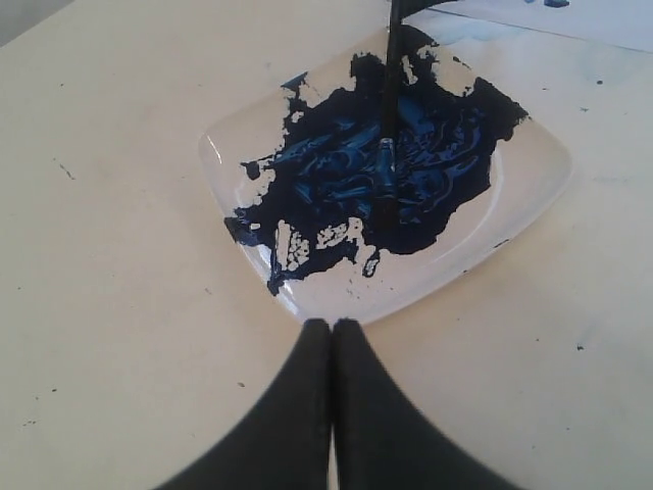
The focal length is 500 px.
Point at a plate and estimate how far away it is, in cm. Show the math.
Position in the image: (531, 174)
Opposite edges: (250, 261), (497, 89)
Size in pixels = √((497 - 250)² + (261 - 89)²) = 301 px
Real size ≈ 24.0 cm
Distance = focal length · real size / size in pixels = 500 · 24.0 / 301 = 39.9 cm
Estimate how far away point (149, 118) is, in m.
0.492
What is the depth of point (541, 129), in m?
0.376
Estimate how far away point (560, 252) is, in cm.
34.3
